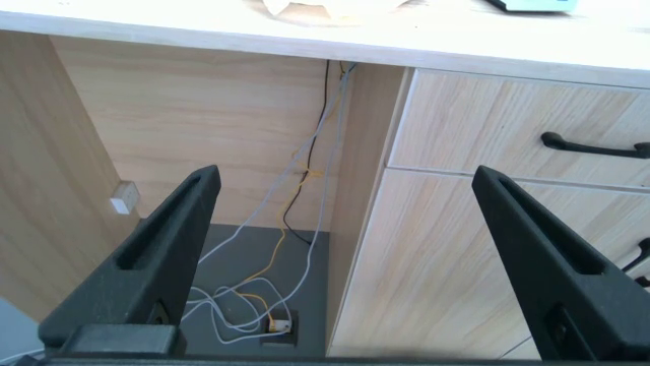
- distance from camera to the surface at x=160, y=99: 34.5 inches
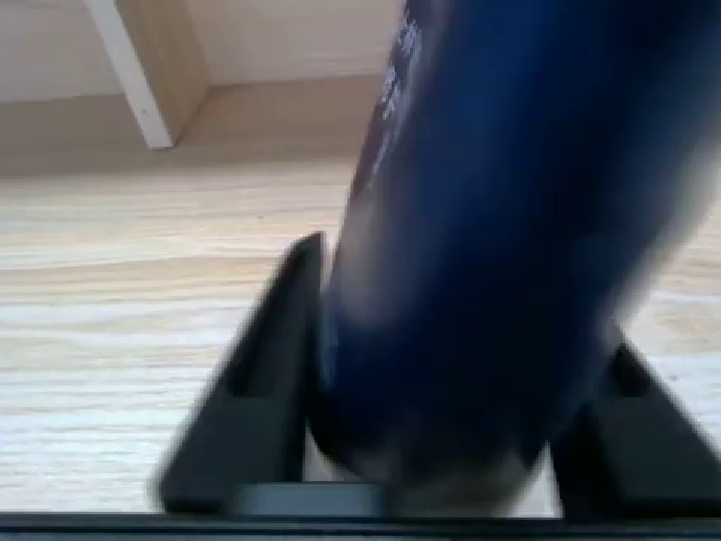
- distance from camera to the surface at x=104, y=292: 9.5 inches
